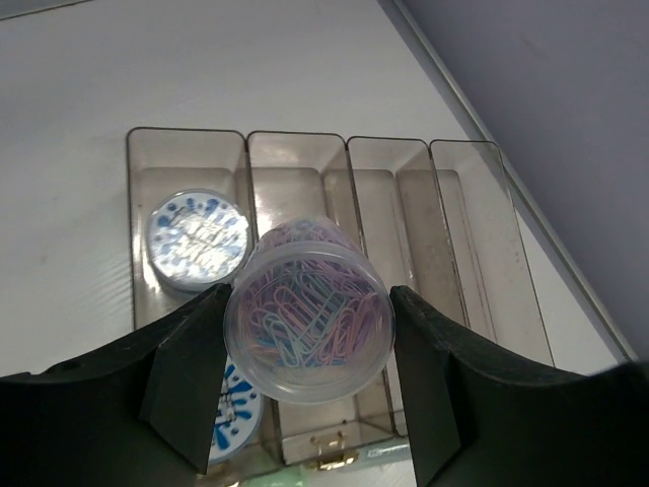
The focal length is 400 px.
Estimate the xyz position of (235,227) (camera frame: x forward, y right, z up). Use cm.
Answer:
(25.2, -5.8, 1.4)

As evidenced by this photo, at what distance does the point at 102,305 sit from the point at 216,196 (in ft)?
0.39

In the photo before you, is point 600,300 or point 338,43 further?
point 600,300

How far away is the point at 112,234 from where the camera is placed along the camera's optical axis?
0.29 metres

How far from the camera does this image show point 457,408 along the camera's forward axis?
74 mm

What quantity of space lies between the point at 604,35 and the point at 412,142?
0.21 metres

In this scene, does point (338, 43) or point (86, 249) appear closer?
point (86, 249)

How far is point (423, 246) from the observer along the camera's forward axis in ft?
1.18

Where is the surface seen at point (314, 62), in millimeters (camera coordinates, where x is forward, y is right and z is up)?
(395, -12, 187)

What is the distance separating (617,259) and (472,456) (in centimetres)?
48.2

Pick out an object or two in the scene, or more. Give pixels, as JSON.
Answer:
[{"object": "clear organiser box", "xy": [398, 208]}]

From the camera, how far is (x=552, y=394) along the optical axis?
4.5 centimetres

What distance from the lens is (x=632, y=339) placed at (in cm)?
47.8

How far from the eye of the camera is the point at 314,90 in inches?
15.21

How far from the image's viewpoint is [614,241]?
1.439ft

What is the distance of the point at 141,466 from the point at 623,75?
0.46 m

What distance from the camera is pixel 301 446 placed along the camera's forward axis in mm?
271

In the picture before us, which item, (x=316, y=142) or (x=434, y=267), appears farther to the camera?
(x=434, y=267)
